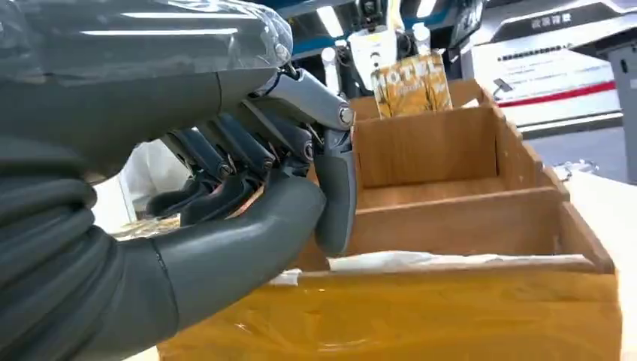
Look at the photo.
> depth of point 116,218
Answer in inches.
That's 24 in.
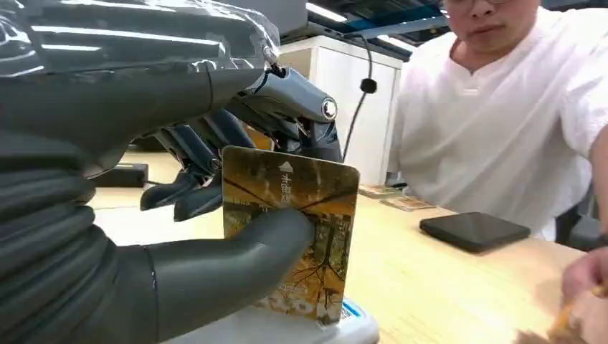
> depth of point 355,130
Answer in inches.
That's 22 in.
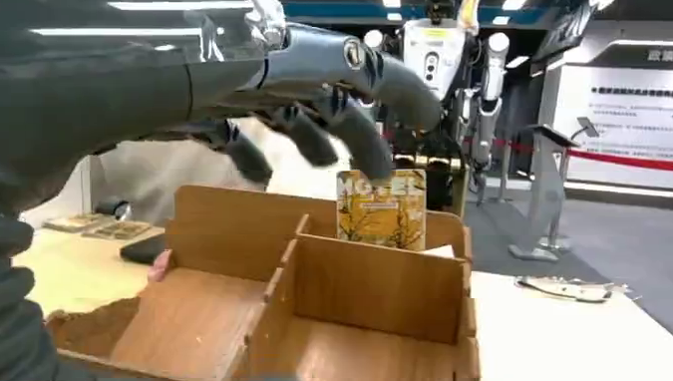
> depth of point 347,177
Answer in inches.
That's 11 in.
